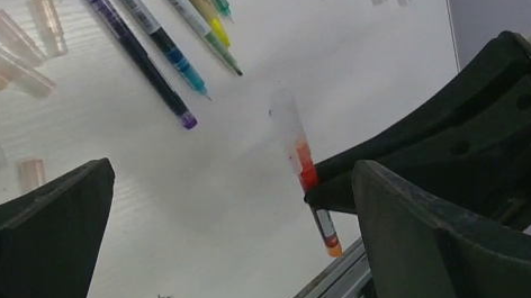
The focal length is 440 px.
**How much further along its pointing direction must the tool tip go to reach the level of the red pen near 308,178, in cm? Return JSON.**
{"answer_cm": 4.3}

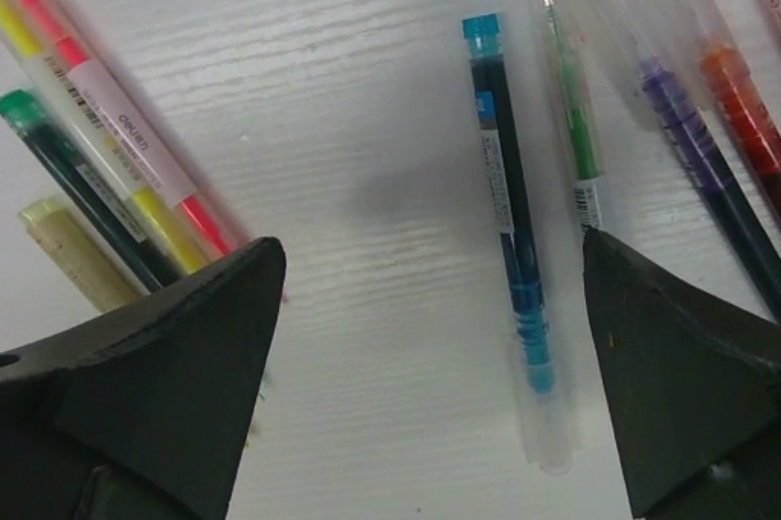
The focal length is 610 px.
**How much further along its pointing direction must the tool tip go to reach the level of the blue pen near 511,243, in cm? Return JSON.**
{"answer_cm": 1.1}

